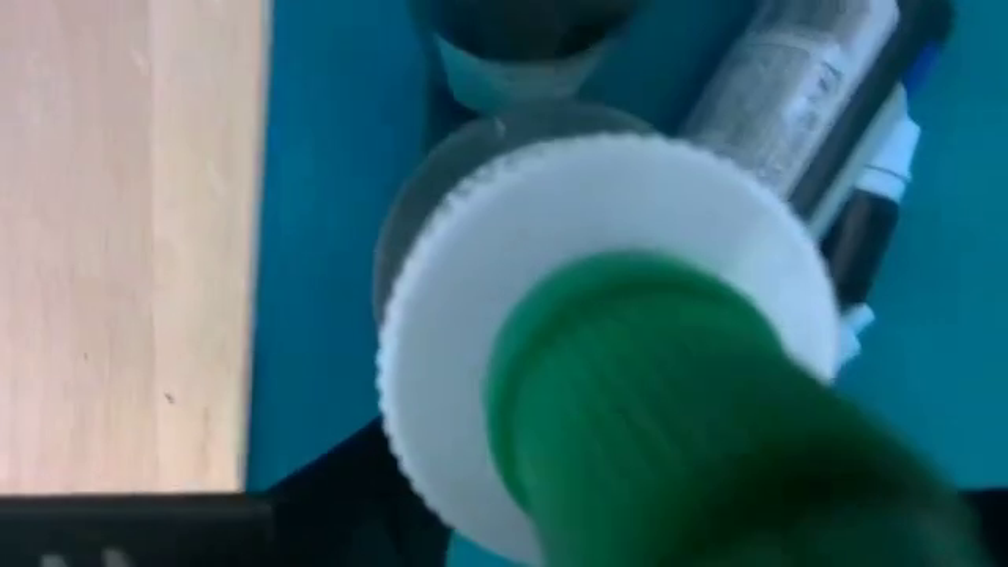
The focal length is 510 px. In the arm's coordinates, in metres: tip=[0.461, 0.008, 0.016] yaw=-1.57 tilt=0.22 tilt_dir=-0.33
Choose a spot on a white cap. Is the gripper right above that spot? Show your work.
White cap: pixel (884, 180)
Where the gripper would land: (540, 348)
Offset right in the picture: about 0.072 m
Offset up in the picture: about 0.042 m
Picture right, in the arm's axes = (cos(yaw), sin(yaw)) = (cos(-1.57), sin(-1.57)) = (0.001, -1.000)
Picture up, in the arm's axes = (-sin(yaw), cos(yaw)) = (1.000, 0.001)
Move = offset right * picture right + offset up * picture up = 0.072 * (0.001, -1.000) + 0.042 * (1.000, 0.001) = (0.042, -0.072) m
Target = tip + move = (0.461, 0.008) + (0.042, -0.072) = (0.503, -0.064) m
Length of the move = sqrt(0.042^2 + (-0.072)^2) = 0.083 m
Lined up (within 0.02 m)? 0.083 >= 0.02, so no
